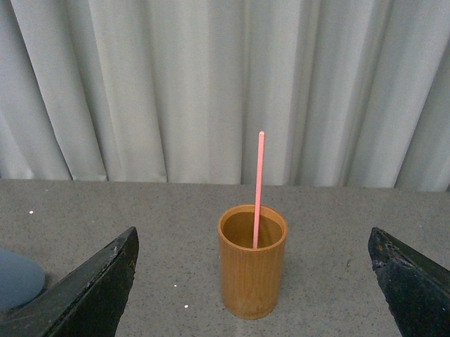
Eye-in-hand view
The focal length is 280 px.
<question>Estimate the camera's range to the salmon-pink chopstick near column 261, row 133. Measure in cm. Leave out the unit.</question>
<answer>35.4</answer>
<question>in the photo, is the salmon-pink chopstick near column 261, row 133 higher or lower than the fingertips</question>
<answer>higher</answer>
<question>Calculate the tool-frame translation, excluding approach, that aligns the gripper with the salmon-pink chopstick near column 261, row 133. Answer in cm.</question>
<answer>3.7 right, 6.6 down</answer>
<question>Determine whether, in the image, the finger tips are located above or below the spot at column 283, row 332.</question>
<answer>above</answer>
